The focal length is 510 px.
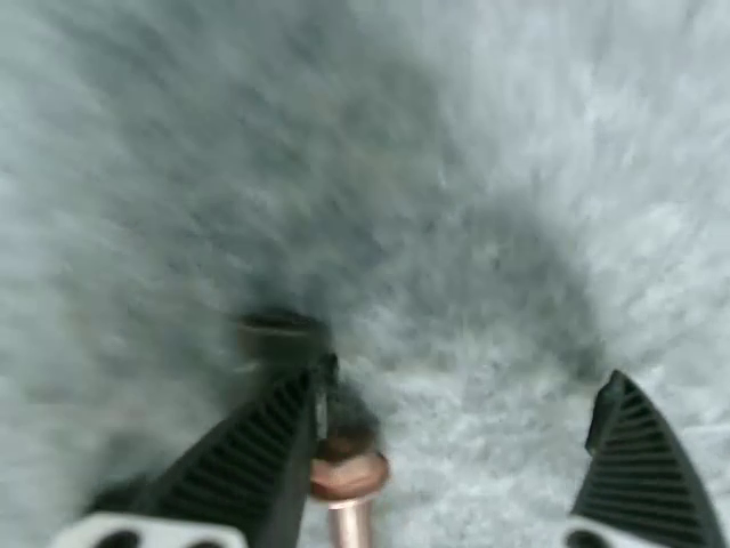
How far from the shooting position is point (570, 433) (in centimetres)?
12.6

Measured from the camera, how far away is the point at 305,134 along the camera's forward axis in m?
0.117

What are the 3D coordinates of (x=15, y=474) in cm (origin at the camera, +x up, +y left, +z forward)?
(-5.0, 9.2, 12.9)

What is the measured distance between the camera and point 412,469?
128mm

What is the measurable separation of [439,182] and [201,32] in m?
0.062

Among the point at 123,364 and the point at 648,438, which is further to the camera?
the point at 123,364

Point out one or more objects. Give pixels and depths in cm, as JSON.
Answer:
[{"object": "grey carpet", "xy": [549, 171], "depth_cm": 11.8}]

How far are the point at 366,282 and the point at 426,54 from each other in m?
0.053

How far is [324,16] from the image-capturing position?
114mm

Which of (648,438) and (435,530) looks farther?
(435,530)

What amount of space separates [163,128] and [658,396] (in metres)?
0.132

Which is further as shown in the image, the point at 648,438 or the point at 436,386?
the point at 436,386

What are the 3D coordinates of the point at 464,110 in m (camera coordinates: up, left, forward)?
(0.037, -0.019, 0.116)

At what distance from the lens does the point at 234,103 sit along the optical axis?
0.116m

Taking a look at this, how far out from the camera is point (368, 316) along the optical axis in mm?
122

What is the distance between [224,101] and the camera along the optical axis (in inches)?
4.57

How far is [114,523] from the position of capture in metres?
0.070

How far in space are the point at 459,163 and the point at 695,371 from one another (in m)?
0.075
